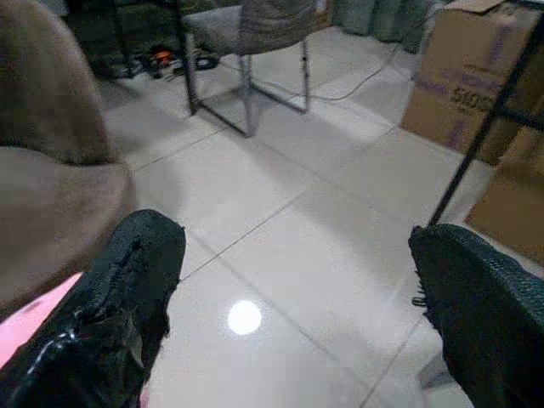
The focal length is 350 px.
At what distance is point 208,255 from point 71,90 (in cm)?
55.3

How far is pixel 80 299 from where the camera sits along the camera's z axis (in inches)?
2.38

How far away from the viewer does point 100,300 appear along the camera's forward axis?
61mm

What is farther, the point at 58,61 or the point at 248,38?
the point at 248,38

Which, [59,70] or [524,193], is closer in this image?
[59,70]

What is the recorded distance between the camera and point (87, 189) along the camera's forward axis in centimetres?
71.4

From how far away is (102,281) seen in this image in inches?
2.47

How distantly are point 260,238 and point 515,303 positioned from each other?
1027mm

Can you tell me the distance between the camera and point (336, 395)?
0.765 meters

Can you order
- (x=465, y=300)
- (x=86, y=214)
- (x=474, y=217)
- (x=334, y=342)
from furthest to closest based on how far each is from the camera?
(x=474, y=217), (x=334, y=342), (x=86, y=214), (x=465, y=300)

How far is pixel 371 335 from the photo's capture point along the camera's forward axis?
2.835ft

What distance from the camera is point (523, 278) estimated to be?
0.065m

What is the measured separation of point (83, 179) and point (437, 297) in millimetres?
787

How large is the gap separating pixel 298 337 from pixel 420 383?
28.9cm

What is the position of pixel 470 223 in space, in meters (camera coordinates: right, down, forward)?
(0.660, 0.076, 1.146)

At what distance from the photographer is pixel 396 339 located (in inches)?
33.74

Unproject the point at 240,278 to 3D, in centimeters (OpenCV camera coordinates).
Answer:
(-8.5, 21.7, 97.3)
